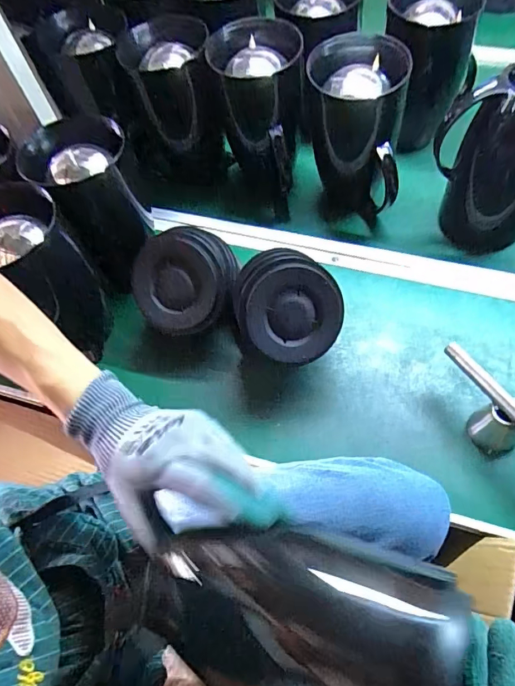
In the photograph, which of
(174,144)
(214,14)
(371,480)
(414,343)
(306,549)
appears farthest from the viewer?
(174,144)

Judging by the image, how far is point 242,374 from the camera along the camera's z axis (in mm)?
607

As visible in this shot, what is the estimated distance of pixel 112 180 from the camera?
0.590 metres

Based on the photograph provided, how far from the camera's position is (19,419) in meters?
0.664

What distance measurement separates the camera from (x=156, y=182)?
2.926 feet

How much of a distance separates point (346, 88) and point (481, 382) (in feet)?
1.422

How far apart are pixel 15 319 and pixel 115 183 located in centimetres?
27.4

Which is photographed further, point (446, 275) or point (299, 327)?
point (446, 275)

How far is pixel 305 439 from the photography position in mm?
544

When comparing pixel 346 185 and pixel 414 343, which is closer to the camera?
pixel 414 343

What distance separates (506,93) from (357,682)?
0.643m

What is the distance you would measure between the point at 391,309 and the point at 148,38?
51.7 centimetres

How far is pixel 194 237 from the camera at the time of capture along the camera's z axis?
59.7 cm

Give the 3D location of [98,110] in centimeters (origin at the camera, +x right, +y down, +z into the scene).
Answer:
(-24.4, -34.7, 81.2)

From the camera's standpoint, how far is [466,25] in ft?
2.207

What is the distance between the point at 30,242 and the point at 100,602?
16.09 inches

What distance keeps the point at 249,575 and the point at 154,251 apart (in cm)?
45.0

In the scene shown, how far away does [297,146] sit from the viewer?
0.758 m

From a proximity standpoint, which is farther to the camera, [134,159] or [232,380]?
[134,159]

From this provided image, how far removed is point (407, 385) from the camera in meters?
0.566

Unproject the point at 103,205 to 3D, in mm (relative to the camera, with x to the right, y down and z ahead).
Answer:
(-179, -151, 589)

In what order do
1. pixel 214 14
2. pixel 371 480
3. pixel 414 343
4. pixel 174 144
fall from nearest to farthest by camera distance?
pixel 371 480 → pixel 414 343 → pixel 214 14 → pixel 174 144

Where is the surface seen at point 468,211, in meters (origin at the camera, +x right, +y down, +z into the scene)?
(0.316, -0.182, 0.677)
